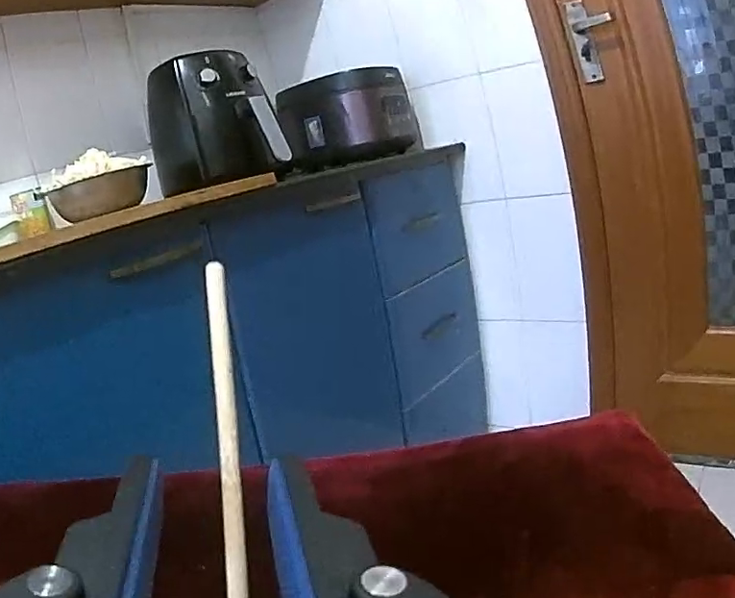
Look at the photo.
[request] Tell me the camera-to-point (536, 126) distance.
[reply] 127.5 cm or so.
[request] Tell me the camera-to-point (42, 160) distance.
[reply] 108.1 cm or so.
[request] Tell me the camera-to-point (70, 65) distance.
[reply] 112.9 cm or so.
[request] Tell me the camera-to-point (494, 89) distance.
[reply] 130.1 cm or so.
